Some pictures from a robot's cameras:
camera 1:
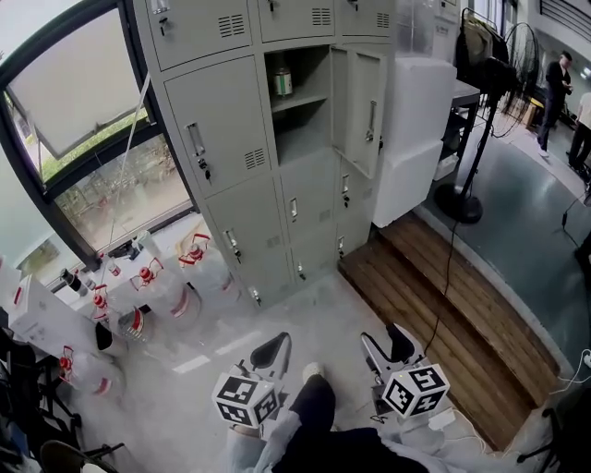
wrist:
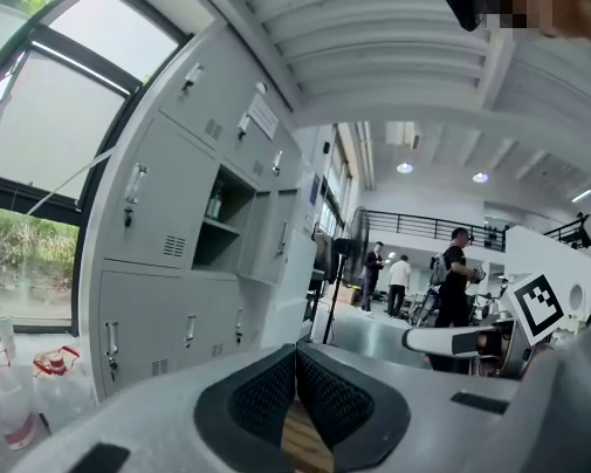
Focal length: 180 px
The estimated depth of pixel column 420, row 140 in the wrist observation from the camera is 4.13 m.
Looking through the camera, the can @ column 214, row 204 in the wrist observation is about 0.75 m away.
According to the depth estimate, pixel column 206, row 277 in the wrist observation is 0.63 m from the camera.
